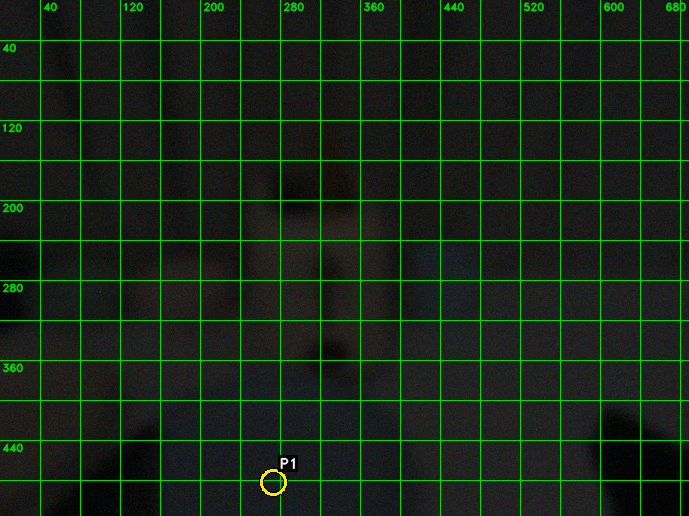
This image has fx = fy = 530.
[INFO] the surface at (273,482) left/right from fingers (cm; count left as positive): +4
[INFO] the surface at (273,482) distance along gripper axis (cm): 22
